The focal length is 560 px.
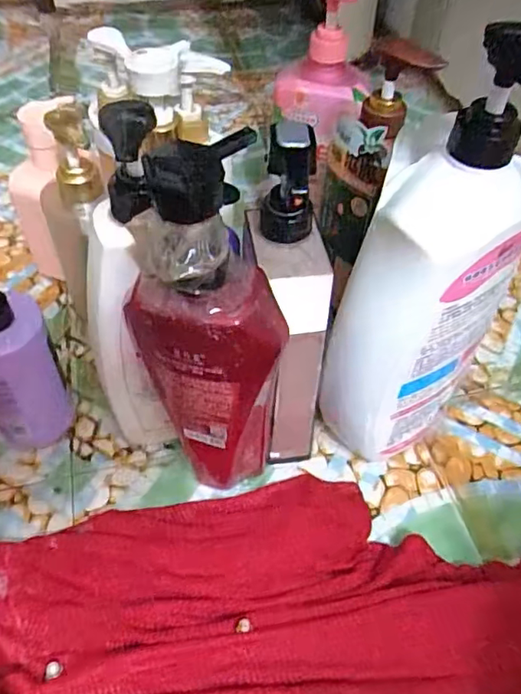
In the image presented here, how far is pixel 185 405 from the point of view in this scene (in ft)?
1.17

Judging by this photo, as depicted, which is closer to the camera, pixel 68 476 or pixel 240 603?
pixel 240 603

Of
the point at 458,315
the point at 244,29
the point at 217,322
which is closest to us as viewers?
the point at 217,322

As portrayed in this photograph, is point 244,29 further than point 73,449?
Yes

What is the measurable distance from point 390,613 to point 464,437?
0.17m

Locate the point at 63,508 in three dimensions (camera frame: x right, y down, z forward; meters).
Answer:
(-0.151, 0.124, 0.438)

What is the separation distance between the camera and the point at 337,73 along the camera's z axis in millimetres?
491

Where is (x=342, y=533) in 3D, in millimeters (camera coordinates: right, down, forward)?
(62, 140, 423)

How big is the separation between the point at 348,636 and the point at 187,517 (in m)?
0.14

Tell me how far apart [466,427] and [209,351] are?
0.29 m

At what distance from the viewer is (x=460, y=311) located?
339 millimetres

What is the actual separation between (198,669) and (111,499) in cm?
13.8

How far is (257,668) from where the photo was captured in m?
0.37

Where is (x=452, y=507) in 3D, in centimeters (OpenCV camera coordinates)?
(15.3, 12.8, 44.8)

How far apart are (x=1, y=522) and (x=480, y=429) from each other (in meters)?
0.40

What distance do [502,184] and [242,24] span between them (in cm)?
110.6

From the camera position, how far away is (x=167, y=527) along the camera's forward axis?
1.397 ft

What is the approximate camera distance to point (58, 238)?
0.47m

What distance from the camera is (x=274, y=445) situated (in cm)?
45.2

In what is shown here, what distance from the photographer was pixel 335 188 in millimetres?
470

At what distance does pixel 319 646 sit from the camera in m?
0.38

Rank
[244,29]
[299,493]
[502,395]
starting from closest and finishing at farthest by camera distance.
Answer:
[299,493] → [502,395] → [244,29]
